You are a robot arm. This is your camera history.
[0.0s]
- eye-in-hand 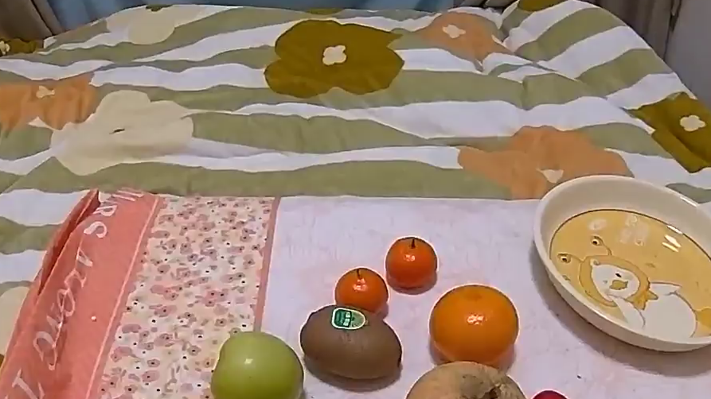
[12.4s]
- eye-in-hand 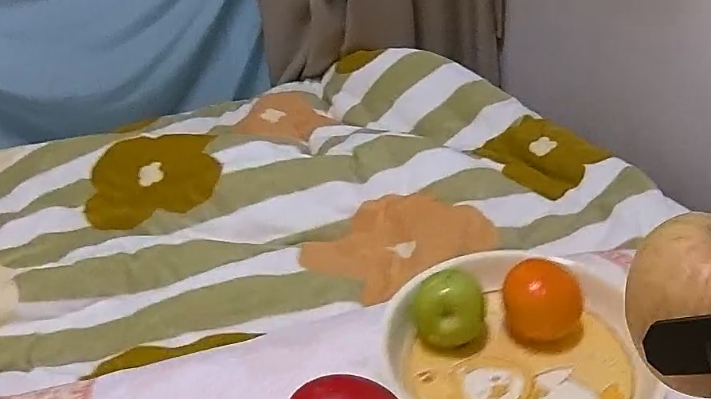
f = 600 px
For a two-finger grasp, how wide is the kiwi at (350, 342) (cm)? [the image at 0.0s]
4.4 cm.
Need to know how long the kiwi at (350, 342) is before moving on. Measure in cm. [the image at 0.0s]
6.5 cm.
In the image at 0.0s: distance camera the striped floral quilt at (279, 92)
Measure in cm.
102.9 cm.
